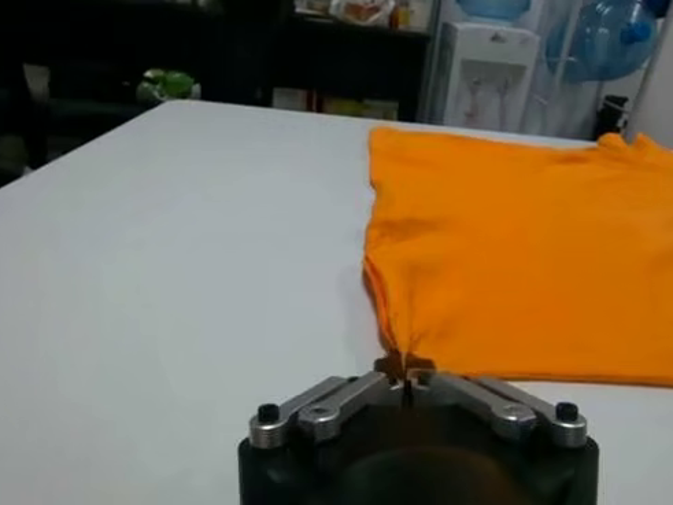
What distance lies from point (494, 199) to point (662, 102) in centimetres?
211.6

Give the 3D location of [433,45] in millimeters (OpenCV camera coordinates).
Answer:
(364, -767, 1648)

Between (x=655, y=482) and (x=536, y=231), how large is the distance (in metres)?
0.22

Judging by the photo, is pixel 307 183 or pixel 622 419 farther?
pixel 307 183

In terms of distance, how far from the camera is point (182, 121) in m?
0.58

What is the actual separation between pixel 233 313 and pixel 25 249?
0.502 feet

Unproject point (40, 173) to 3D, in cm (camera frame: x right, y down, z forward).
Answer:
(-25.2, -6.7, 40.9)

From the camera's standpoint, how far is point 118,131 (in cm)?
52.6

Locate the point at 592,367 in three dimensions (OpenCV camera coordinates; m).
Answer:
(0.135, 0.060, 0.223)

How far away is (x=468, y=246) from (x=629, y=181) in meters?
0.29

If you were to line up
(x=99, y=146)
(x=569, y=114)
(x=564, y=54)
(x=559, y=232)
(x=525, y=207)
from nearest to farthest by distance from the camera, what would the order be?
1. (x=559, y=232)
2. (x=525, y=207)
3. (x=99, y=146)
4. (x=564, y=54)
5. (x=569, y=114)

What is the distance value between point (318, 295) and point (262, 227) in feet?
0.32

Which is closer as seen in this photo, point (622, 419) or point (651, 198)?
point (622, 419)

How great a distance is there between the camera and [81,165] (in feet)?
1.42

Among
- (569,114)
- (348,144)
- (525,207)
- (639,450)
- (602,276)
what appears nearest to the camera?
(639,450)

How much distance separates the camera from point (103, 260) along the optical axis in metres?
0.30

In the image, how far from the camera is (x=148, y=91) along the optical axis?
1.75m

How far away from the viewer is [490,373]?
0.22m

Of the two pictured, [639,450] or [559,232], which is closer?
[639,450]

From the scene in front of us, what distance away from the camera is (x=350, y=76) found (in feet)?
6.11

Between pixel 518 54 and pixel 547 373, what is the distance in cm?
156.9

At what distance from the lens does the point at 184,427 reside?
0.635 ft

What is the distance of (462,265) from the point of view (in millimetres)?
306
